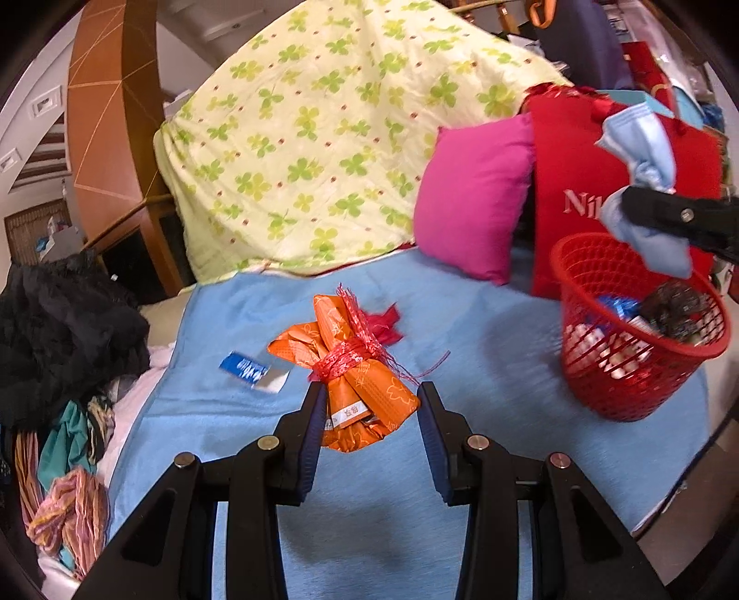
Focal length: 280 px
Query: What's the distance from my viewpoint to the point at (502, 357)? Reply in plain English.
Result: Depth: 34 cm.
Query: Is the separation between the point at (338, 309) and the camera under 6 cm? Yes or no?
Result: no
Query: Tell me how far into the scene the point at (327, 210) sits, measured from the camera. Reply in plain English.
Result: It's about 95 cm away.
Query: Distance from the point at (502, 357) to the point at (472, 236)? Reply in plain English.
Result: Roughly 27 cm in a straight line.
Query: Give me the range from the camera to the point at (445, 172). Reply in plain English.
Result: It's about 58 cm away.
